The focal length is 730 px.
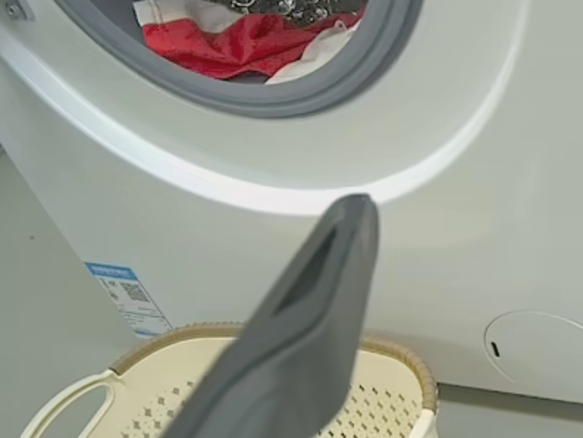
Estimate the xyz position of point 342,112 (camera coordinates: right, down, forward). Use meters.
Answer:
(0.035, -0.079, 0.538)

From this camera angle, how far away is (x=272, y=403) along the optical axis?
79 mm

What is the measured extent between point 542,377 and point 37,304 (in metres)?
0.724

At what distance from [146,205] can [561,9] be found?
431 millimetres

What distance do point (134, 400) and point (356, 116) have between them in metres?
0.321

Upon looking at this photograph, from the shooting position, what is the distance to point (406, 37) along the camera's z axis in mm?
466

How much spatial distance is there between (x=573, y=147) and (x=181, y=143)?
0.341 m

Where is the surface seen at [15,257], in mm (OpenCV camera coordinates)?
(-400, 56, 1207)

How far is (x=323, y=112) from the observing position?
54.8cm

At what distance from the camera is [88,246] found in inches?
31.38

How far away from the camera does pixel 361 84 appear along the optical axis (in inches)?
20.11

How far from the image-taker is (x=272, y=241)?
64.1 cm

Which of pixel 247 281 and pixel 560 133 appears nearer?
pixel 560 133

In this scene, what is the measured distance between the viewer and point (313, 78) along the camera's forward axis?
0.529 m

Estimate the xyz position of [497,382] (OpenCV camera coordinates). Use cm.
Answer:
(17.9, 14.8, 63.2)

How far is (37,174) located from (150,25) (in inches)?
8.37

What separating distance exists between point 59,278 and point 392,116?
2.394ft

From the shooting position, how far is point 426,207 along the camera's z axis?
0.527 metres

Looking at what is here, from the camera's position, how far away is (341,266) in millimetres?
96
